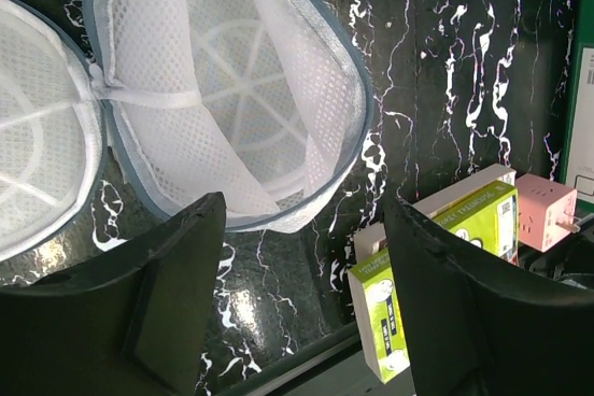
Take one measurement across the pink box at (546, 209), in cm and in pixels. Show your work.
True size ~ 8.1 cm
Endpoints: (546, 179), (546, 250)
Size in the image = 250 - 179 = 71 px
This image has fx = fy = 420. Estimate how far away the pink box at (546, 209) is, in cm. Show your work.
Depth = focal length * true size / size in the image = 420 * 8.1 / 71 = 47.9 cm
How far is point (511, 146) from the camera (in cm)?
48.0
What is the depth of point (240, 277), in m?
0.35
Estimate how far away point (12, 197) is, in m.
0.24
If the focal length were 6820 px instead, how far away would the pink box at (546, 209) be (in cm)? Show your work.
Depth = focal length * true size / size in the image = 6820 * 8.1 / 71 = 778.1 cm
